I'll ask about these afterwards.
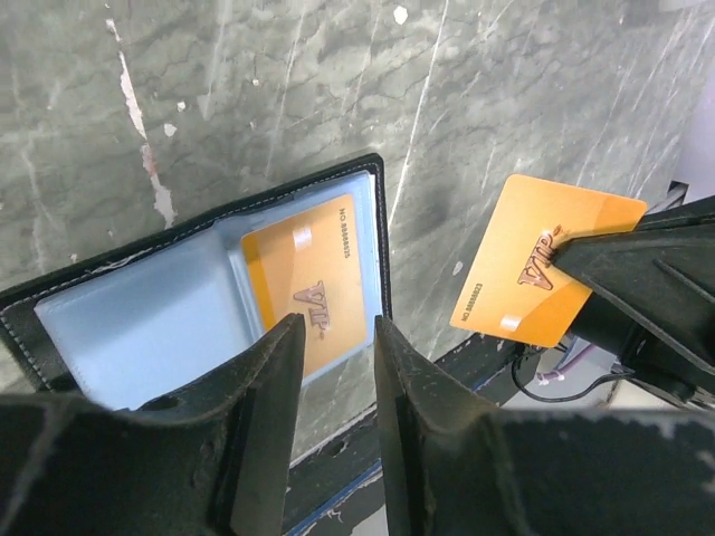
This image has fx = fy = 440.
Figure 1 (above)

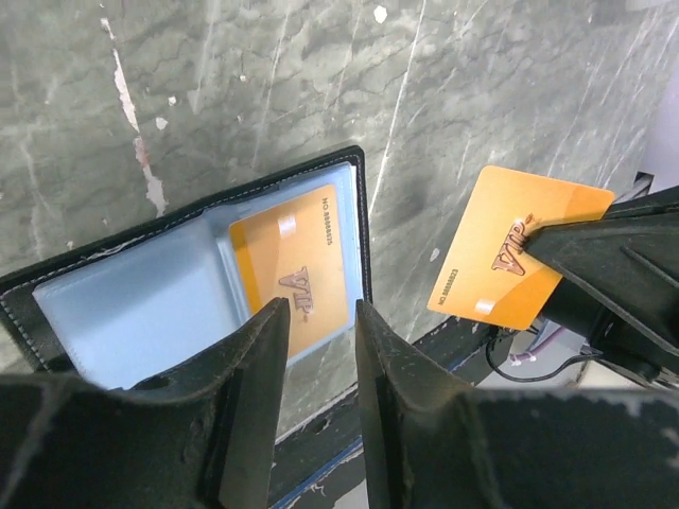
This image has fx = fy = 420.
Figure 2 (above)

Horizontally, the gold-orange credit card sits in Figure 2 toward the right.
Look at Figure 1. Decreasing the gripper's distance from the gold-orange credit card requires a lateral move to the right.
